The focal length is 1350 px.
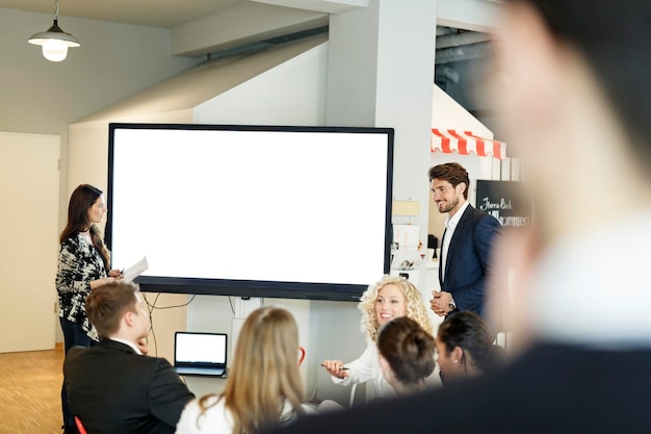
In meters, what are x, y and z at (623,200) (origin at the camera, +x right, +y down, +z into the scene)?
(0.09, 0.00, 0.40)

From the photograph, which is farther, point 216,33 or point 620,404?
point 216,33

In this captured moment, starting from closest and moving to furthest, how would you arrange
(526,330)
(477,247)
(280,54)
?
(526,330)
(477,247)
(280,54)

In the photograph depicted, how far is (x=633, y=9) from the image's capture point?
15.1 inches

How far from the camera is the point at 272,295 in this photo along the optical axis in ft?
24.5

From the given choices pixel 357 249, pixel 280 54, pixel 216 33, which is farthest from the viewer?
pixel 216 33

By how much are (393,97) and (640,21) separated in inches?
302

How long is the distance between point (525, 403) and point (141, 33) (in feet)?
40.0

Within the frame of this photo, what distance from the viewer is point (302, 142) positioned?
24.5 ft

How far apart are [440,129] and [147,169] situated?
3.49 m

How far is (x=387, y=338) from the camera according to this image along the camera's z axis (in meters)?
2.58

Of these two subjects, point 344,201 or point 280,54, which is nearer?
point 344,201

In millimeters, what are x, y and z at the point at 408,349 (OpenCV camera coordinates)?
(93, 148, 1507)

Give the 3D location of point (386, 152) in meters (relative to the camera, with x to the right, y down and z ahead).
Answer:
(0.33, -0.35, 7.38)

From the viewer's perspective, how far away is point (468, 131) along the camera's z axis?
11.0 m

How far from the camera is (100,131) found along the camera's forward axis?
34.9 feet

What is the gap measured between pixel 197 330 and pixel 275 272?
1.10 meters

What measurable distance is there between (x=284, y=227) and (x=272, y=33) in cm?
287

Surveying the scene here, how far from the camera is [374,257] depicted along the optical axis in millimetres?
7381

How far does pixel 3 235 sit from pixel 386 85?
461 centimetres

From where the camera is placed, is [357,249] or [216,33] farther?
[216,33]

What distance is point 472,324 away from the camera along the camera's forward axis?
3.88 meters

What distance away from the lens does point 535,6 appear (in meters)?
0.37
